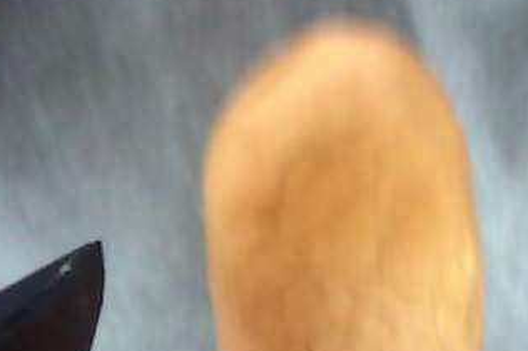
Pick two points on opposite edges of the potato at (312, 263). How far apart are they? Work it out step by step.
Real size ≈ 5.2 cm
Edge pixels: (210, 276), (479, 242)
Apparent size = √((479 − 210)² + (276 − 242)²) = 271 px
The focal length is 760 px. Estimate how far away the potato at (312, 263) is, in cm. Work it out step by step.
Distance from the camera = focal length × real size / apparent size = 760 × 5.2 / 271 = 14.6 cm
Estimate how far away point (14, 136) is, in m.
0.19
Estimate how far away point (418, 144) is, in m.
0.14
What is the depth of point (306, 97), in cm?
13.9
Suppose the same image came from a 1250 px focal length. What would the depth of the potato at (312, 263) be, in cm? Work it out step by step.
Distance from the camera = focal length × real size / apparent size = 1250 × 5.2 / 271 = 24.0 cm
